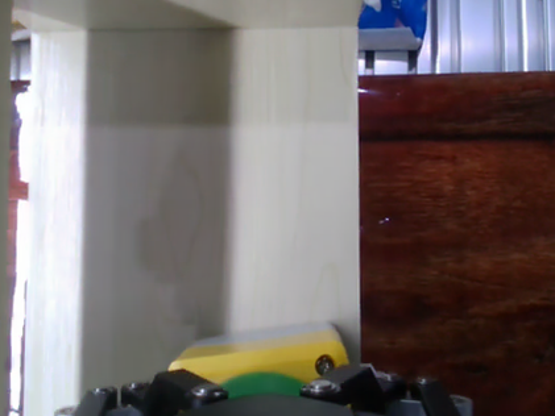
What's the z-distance of the surface at 504,261 from the camera? Answer in meters.
0.541 metres
Tell me how far into the scene the surface at 125,11 sits, measured from the camera. Answer in meters.
0.281 metres
Give me the direct distance from the surface at 401,228 to the surface at 504,261. Answer in meters.
0.096 metres
Give me the range from the camera to the surface at 369,79. Answer in meters.
0.557 metres
